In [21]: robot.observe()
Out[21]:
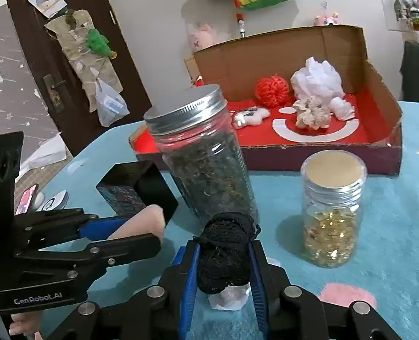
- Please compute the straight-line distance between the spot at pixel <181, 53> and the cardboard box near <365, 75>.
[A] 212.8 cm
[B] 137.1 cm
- B
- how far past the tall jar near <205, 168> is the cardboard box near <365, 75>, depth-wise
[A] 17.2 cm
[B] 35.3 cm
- A
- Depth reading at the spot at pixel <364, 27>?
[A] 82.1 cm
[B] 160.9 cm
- A
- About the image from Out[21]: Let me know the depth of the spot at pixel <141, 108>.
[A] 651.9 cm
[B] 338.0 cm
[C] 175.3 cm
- C
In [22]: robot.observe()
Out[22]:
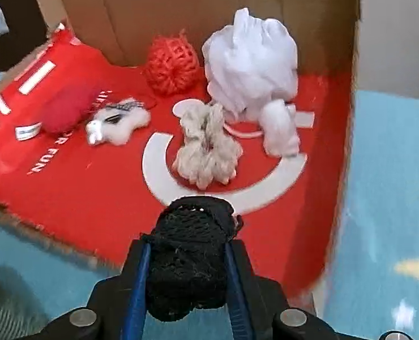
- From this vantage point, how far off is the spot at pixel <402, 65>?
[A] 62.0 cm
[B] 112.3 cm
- B
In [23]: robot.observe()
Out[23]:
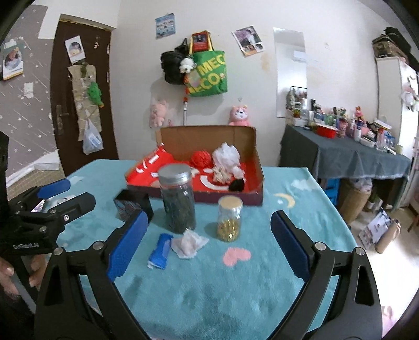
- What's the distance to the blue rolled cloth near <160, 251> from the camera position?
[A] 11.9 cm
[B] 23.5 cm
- B
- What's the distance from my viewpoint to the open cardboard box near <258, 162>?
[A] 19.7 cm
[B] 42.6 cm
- B
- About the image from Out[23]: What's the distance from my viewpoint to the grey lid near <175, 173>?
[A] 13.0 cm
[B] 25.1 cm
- B
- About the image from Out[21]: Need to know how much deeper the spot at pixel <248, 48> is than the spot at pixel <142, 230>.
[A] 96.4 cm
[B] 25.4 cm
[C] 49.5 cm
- B
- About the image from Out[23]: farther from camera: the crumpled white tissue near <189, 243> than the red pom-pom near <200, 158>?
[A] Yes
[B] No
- B
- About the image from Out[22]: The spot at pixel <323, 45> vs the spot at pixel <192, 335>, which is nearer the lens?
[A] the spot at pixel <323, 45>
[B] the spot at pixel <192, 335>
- B
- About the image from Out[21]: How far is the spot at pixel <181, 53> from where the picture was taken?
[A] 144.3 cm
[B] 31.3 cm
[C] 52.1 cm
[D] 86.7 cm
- A
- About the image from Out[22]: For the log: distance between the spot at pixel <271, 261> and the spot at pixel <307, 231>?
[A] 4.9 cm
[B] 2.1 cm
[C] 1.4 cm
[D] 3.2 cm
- D
